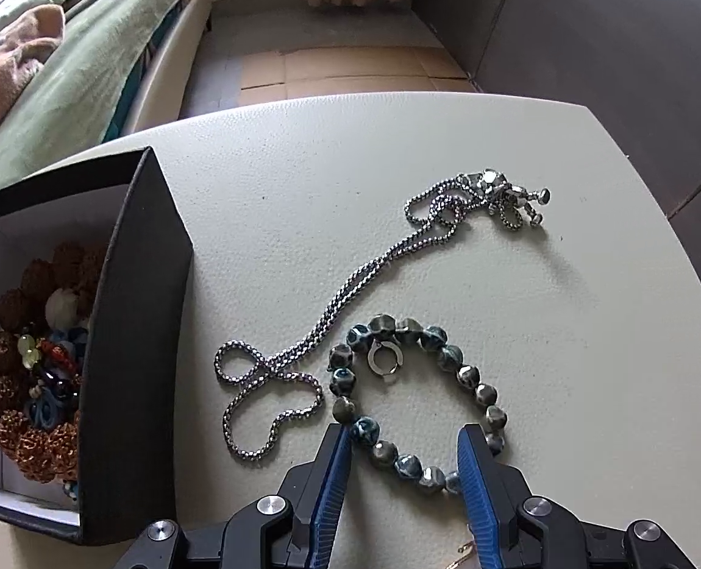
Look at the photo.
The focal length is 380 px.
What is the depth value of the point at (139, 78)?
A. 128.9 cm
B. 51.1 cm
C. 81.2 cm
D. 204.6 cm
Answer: B
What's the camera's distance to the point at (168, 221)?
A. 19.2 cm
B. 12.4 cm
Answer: B
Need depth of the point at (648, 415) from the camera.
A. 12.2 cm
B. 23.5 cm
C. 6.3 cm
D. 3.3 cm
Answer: A
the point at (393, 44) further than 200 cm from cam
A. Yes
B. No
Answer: B
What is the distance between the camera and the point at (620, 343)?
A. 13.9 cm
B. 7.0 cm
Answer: A
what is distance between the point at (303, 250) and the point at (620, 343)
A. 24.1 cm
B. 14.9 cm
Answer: B
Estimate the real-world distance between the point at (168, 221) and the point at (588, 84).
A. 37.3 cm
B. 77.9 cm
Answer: B
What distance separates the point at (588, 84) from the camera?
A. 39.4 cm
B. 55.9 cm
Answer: B
